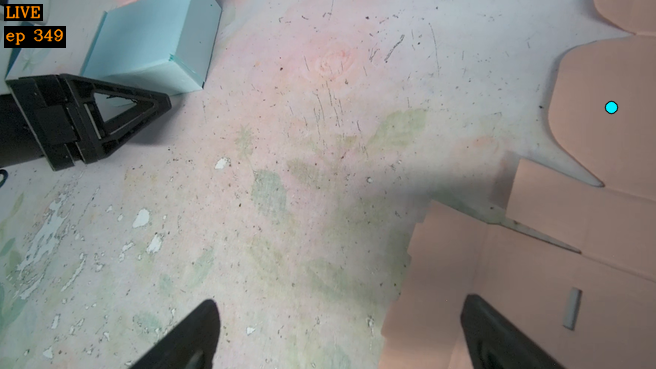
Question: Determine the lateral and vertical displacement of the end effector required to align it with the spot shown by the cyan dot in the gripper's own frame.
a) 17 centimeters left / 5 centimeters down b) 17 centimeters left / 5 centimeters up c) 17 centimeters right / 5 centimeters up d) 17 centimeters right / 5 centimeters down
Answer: c

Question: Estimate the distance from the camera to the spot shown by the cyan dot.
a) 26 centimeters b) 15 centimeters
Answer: b

